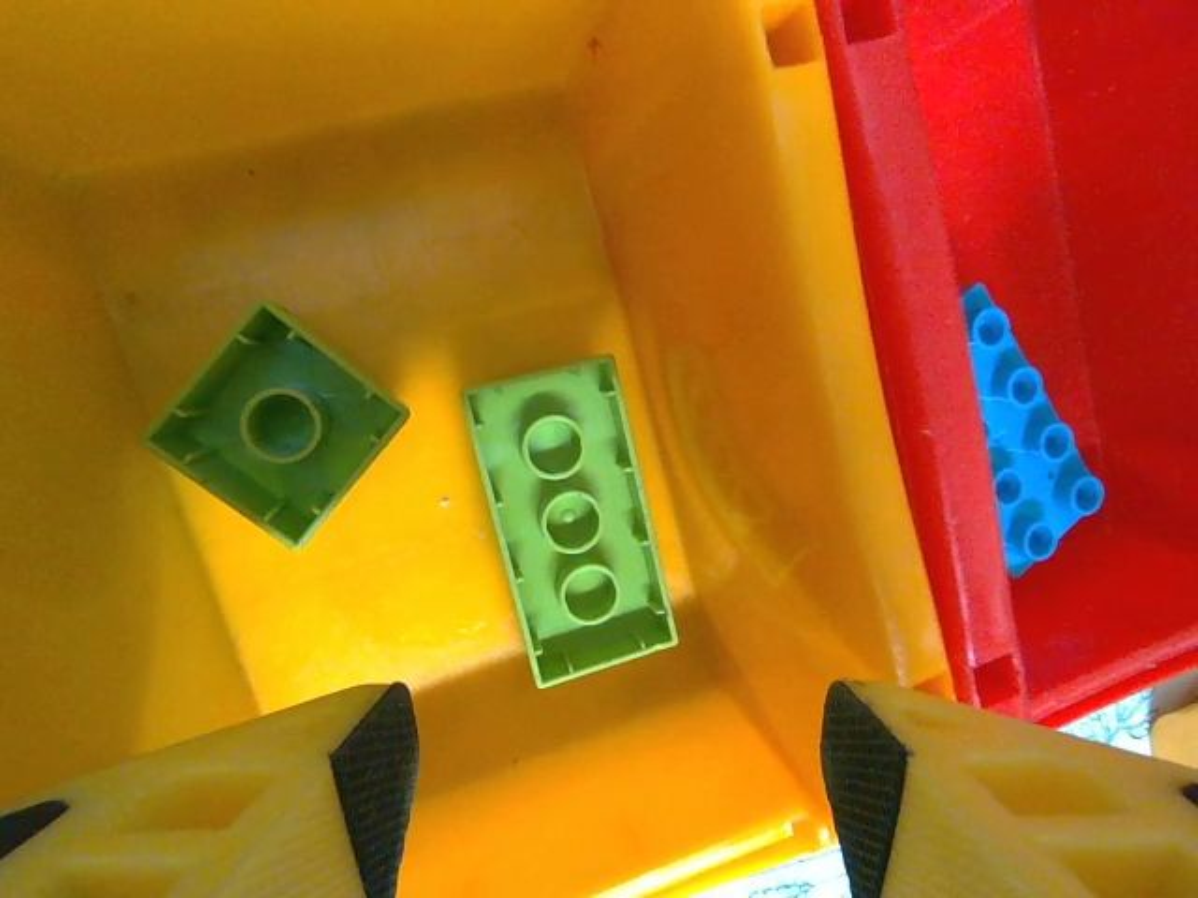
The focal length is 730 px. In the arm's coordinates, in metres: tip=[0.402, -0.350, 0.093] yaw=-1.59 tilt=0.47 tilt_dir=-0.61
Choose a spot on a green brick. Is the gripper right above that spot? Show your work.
Green brick: pixel (551, 431)
Going straight down, the gripper lands at: (537, 594)
Offset right in the picture ≈ 0.003 m
Offset up in the picture ≈ 0.035 m
Picture right, in the arm's axes = (cos(yaw), sin(yaw)) = (cos(-1.59), sin(-1.59)) = (-0.019, -1.000)
Picture up, in the arm's axes = (-sin(yaw), cos(yaw)) = (1.000, -0.019)
Move = offset right · picture right + offset up · picture up = 0.003 · (-0.019, -1.000) + 0.035 · (1.000, -0.019) = (0.035, -0.004) m
Goal = tip + move = (0.402, -0.350) + (0.035, -0.004) = (0.437, -0.354) m
Length of the move = √(0.035² + (-0.004)²) = 0.035 m
Lined up (within 0.02 m)? 0.035 ≥ 0.02, so no
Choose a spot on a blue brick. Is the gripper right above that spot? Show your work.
Blue brick: pixel (1045, 487)
Going straight down, the gripper lands at: (537, 594)
Offset right in the picture ≈ 0.118 m
Offset up in the picture ≈ 0.018 m
Picture right, in the arm's axes = (cos(yaw), sin(yaw)) = (cos(-1.59), sin(-1.59)) = (-0.019, -1.000)
Picture up, in the arm's axes = (-sin(yaw), cos(yaw)) = (1.000, -0.019)
Move = offset right · picture right + offset up · picture up = 0.118 · (-0.019, -1.000) + 0.018 · (1.000, -0.019) = (0.016, -0.118) m
Goal = tip + move = (0.402, -0.350) + (0.016, -0.118) = (0.418, -0.468) m
Length of the move = √(0.016² + (-0.118)²) = 0.119 m
Lined up (within 0.02 m)? 0.119 ≥ 0.02, so no
